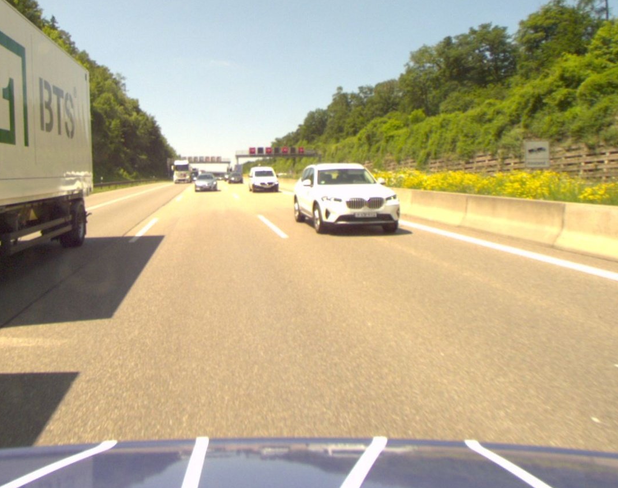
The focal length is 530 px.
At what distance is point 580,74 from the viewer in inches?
1865

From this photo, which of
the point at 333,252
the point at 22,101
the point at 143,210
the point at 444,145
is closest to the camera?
the point at 22,101

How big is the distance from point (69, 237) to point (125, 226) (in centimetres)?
523

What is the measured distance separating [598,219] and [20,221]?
960cm

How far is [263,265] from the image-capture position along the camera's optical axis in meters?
9.27

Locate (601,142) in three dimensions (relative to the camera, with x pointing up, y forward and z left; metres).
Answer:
(7.99, 44.28, -21.18)

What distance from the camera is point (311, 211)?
1365 cm

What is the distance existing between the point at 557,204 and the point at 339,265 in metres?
5.15

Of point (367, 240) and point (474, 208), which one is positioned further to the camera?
point (474, 208)

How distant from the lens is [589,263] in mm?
9546

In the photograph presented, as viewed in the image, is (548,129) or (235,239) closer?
(235,239)

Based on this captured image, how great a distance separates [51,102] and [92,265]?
3028 mm

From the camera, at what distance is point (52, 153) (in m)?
8.46

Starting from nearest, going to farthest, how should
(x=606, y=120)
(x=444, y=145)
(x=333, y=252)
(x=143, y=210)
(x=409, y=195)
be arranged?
1. (x=333, y=252)
2. (x=409, y=195)
3. (x=143, y=210)
4. (x=606, y=120)
5. (x=444, y=145)

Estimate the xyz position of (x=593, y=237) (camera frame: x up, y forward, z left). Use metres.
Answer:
(0.19, 9.67, -4.40)

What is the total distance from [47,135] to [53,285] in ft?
8.72

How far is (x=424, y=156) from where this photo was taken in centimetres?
7492

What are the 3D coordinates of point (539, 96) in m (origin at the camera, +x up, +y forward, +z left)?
(13.66, 51.29, -19.95)

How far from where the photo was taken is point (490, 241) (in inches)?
488

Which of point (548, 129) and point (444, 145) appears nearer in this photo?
point (548, 129)

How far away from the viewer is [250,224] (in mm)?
16067

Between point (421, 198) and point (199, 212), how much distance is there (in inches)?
336

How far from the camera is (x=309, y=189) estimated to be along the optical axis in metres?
14.4
